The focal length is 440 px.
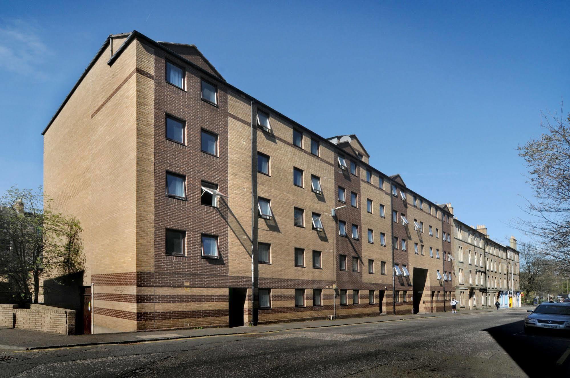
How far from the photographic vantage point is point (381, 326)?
24.0 metres

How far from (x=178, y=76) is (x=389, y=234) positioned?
27.8m

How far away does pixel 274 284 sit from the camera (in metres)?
26.1

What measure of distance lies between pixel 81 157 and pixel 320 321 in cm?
1781

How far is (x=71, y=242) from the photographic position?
25.2 m

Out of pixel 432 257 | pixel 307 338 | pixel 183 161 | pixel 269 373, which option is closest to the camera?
pixel 269 373

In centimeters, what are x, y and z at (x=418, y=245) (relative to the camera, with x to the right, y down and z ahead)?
(1511, 639, 4981)

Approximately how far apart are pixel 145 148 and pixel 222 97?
20.9 feet

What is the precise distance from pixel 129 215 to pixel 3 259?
1233cm

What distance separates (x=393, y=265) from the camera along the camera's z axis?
140ft

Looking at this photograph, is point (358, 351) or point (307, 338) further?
point (307, 338)

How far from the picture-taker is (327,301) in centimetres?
3105

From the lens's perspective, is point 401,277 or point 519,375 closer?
point 519,375

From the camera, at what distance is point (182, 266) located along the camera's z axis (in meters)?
20.2

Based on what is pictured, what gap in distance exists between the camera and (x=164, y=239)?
1959 cm

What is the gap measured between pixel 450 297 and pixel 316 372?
54.8 meters

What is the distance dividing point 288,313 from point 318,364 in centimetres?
1642

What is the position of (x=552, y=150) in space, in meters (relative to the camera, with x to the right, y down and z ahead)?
(9.13, -1.31, 15.01)

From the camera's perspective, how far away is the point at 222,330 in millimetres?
19969

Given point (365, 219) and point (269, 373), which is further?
point (365, 219)

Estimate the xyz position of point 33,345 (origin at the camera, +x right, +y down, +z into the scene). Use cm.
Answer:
(-729, 455, 1277)

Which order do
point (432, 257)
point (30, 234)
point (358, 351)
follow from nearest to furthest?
point (358, 351)
point (30, 234)
point (432, 257)

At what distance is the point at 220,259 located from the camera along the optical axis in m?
22.3
